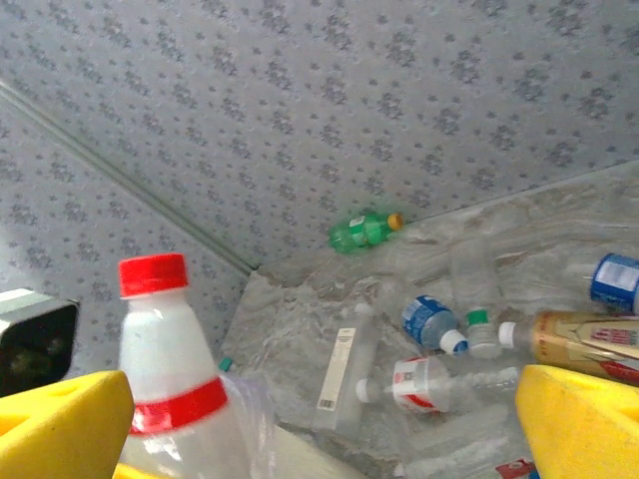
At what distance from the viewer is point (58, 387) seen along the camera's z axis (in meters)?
0.081

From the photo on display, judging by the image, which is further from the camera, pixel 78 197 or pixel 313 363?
pixel 78 197

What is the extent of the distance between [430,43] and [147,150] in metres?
0.588

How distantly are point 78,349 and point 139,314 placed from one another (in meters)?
0.717

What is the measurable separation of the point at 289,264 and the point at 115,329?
39.9 cm

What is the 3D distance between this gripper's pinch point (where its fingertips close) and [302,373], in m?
0.646

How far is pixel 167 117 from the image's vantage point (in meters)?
0.712

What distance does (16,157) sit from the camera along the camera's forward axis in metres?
0.743

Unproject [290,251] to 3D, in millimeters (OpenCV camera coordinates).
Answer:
(-77, 30, 979)

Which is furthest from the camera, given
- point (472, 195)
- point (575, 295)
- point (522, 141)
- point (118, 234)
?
point (118, 234)

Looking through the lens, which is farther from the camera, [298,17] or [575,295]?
[298,17]

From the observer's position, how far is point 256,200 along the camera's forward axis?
84.4 centimetres

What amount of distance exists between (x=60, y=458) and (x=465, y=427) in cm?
42.4

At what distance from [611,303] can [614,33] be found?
30.1 cm

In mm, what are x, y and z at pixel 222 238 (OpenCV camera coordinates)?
(-256, -5, 1011)

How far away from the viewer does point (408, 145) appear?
2.053 feet

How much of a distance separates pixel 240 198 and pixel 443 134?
0.452 metres

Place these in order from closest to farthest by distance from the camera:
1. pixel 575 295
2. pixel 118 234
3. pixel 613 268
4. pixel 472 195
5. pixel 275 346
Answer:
pixel 613 268
pixel 575 295
pixel 472 195
pixel 275 346
pixel 118 234

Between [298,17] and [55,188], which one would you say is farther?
[55,188]

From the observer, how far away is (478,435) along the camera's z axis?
396 millimetres

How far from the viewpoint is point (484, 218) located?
639 millimetres

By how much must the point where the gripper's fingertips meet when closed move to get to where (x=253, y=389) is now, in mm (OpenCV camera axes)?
(-59, 92, 236)

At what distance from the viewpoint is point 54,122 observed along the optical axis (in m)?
0.795

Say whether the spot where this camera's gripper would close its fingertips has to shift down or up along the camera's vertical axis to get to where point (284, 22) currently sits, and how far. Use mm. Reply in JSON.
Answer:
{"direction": "up", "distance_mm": 326}

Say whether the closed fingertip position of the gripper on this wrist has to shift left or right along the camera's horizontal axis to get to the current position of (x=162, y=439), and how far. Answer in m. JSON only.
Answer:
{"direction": "left", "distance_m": 0.067}

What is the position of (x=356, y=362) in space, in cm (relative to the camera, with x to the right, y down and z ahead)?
(5.4, 18.4, 58.4)

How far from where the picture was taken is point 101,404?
0.269 ft
